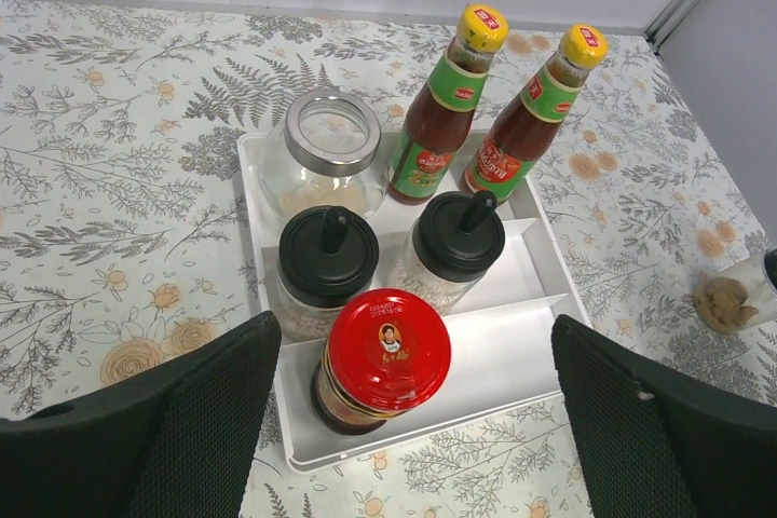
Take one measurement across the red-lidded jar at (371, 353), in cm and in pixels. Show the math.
Physical size ≈ 6.2 cm
Edge pixels: (345, 305), (404, 412)
Size in pixels = √((404 − 345)² + (412 − 305)²) = 122 px
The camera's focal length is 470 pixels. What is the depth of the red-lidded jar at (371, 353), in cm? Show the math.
Depth = focal length × physical size ÷ size in pixels = 470 × 6.2 ÷ 122 = 23.9 cm
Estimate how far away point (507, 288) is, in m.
0.44
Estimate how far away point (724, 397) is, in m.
0.08
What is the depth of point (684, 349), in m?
0.48
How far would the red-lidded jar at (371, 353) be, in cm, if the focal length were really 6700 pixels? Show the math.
Depth = focal length × physical size ÷ size in pixels = 6700 × 6.2 ÷ 122 = 340.5 cm
